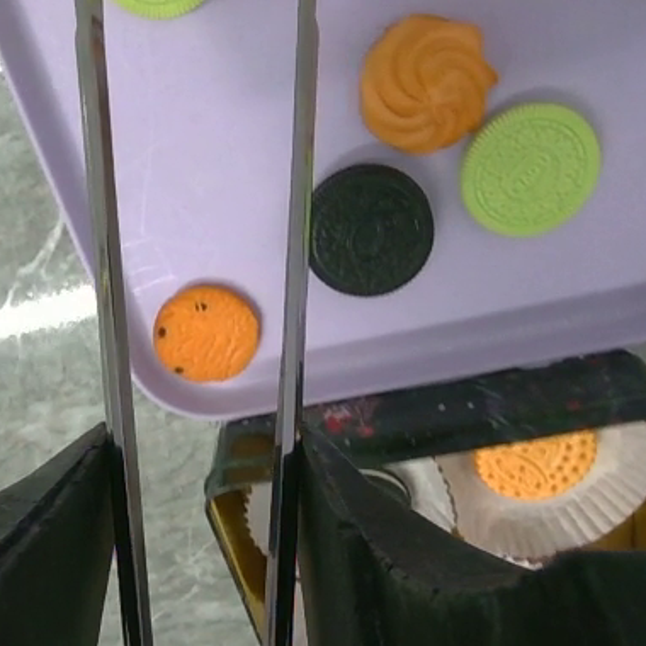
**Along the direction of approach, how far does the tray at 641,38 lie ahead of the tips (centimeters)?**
12.2 cm.

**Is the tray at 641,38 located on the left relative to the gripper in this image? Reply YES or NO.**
NO.

